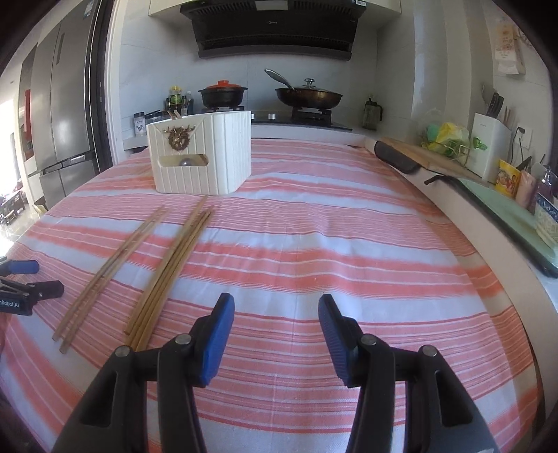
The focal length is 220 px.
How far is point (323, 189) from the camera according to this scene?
34.6 cm

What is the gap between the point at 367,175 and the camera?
42.7 cm

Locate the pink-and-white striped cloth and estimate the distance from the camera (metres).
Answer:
(349, 244), 0.225 metres

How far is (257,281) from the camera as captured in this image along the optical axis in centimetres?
18.2

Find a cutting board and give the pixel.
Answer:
(419, 153)

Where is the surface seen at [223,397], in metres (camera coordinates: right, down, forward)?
(-0.031, 0.093, 0.099)

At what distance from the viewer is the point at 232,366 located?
11.8 centimetres

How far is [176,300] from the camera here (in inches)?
6.23

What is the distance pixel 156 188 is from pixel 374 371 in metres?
0.411

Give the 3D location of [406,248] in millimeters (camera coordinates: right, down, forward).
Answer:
(157, 9, 222)

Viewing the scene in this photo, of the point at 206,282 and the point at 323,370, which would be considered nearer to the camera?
the point at 323,370

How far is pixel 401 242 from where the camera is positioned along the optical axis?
0.762ft

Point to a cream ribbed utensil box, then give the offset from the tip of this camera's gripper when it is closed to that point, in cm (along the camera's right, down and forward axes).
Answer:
(202, 156), offset (-10.8, -16.0, 15.6)

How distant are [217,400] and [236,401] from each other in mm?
11

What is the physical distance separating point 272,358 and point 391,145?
1.983 ft

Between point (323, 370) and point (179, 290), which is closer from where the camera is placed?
point (323, 370)

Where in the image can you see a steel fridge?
(59, 115)

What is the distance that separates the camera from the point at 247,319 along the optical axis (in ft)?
0.493

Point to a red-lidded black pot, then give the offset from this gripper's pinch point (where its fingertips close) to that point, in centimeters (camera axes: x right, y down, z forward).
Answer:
[223, 92], offset (-24.2, -73.0, 67.6)

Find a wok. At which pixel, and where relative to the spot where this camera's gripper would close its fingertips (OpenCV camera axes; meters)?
(309, 94), offset (0.142, -0.660, 0.619)

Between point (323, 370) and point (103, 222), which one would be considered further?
point (103, 222)

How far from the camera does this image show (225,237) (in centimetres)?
23.0

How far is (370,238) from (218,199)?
214 mm
